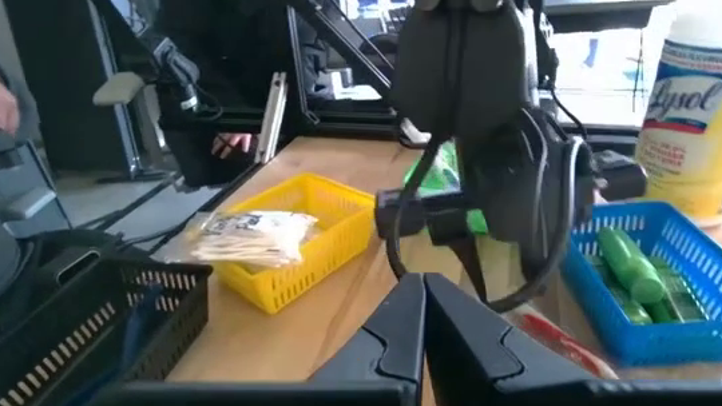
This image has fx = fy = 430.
larger camera distance the point at [417, 334] or the point at [721, 167]:
The point at [721, 167].
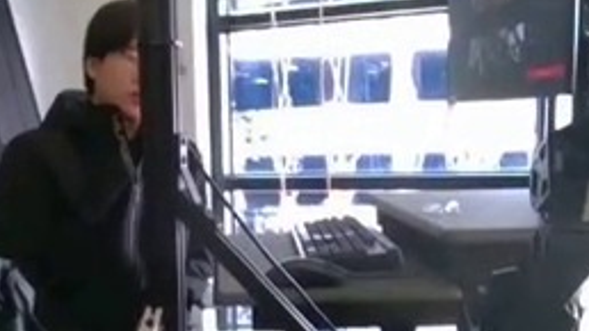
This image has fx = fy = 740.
larger camera distance the point at [521, 17] or the point at [307, 204]:
The point at [307, 204].
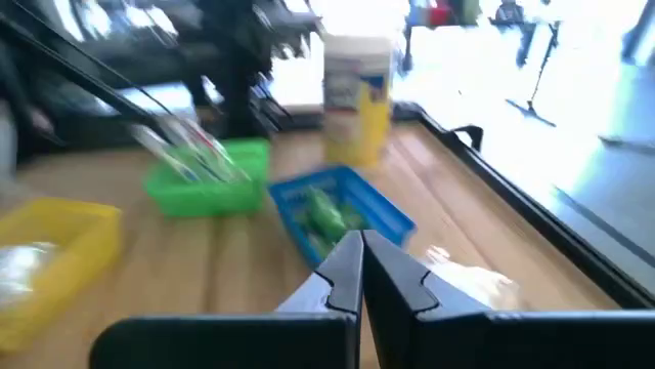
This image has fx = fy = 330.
larger camera distance the point at [631, 194] or the point at [403, 99]:
The point at [631, 194].
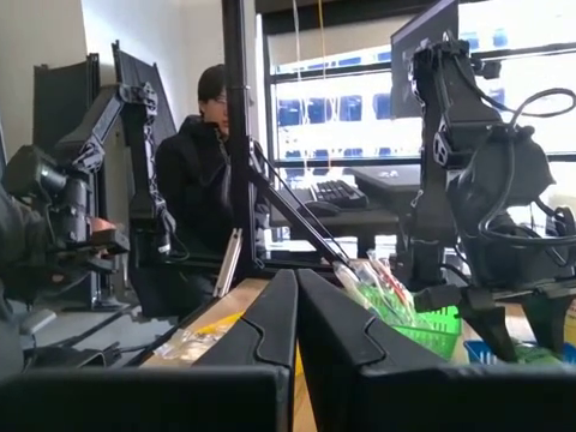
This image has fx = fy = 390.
larger camera distance the point at [313, 319] or the point at [559, 154]:
The point at [559, 154].
